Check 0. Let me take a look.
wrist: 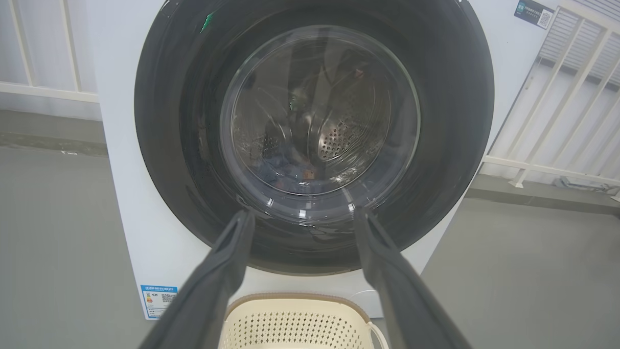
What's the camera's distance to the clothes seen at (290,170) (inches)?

15.8

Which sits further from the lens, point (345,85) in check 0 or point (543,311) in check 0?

point (543,311) in check 0

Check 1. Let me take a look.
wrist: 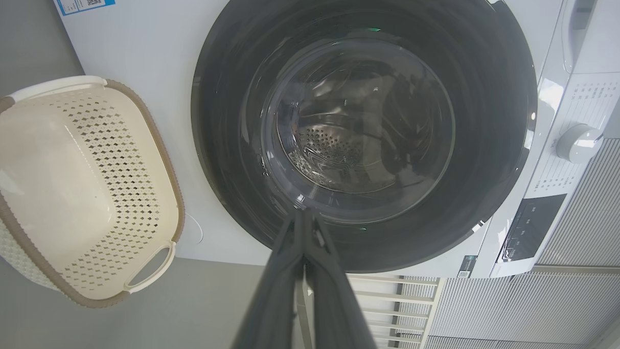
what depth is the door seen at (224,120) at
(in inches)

13.8

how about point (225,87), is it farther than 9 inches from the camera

Yes.

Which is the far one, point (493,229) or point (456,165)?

point (493,229)

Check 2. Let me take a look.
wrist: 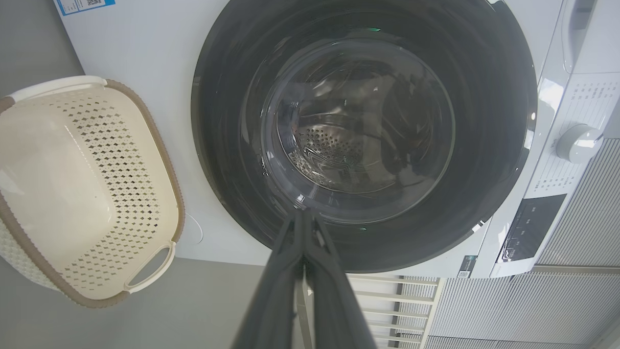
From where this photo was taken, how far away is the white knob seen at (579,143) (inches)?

12.1

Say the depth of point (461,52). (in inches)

10.8

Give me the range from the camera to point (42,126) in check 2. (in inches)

13.3

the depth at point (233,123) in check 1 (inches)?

14.0

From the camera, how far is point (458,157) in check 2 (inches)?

13.3

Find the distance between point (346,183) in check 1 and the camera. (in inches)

17.0

